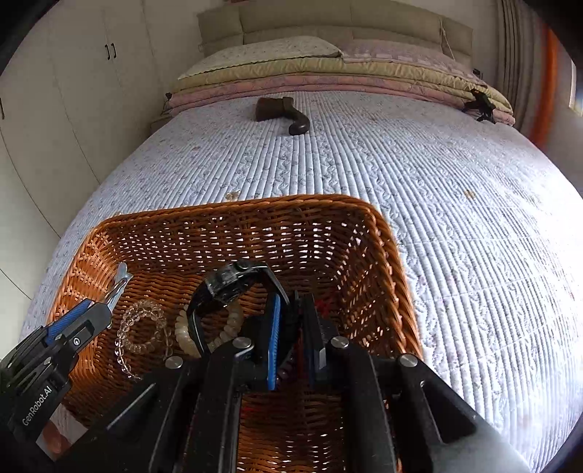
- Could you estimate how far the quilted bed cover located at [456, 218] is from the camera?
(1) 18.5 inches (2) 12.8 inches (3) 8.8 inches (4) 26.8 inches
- 3
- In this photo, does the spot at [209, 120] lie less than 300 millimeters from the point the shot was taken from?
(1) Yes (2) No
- 2
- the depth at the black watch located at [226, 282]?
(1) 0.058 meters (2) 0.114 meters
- 2
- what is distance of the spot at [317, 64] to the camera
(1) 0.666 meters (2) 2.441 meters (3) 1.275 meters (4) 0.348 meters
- 1
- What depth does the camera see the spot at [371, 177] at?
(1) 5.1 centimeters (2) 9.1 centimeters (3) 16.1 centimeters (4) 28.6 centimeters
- 4
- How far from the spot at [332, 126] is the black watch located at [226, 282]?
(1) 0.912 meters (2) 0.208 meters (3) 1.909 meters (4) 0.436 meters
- 4
